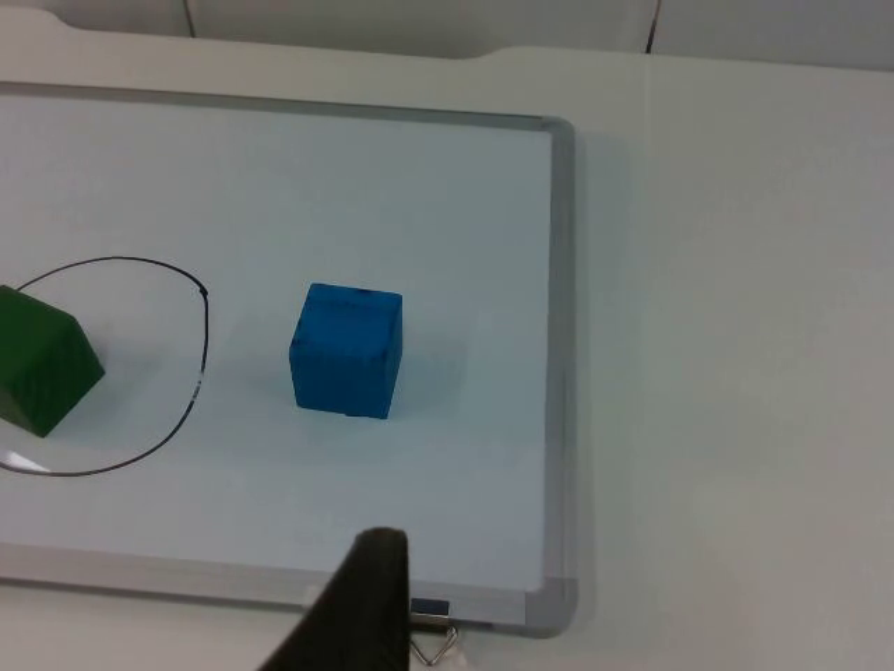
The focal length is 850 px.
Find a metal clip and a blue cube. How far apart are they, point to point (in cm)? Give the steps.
Metal clip: at (436, 643), depth ~ 38.1 cm
Blue cube: at (347, 352), depth ~ 41.7 cm
Offset in the image plane ~ 13.7 cm
Depth offset = 41.7 - 38.1 = 3.6 cm
Distance = sqrt(offset in the image plane**2 + depth offset**2) = sqrt(13.7**2 + 3.6**2) = 14.2 cm
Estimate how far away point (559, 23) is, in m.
0.696
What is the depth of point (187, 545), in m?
0.407
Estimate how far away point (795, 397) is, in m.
0.468
